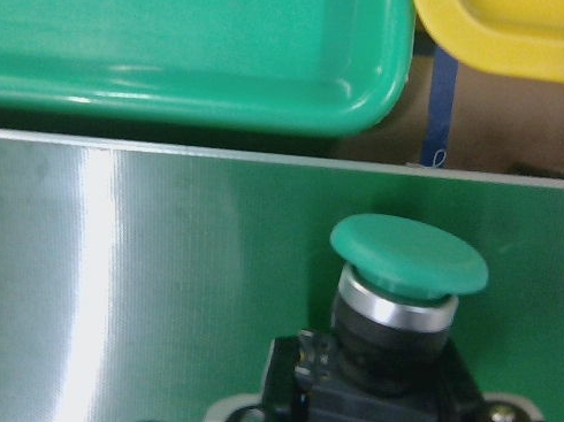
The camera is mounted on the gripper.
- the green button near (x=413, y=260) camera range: 0.129 metres.
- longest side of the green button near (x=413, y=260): 0.040 metres.
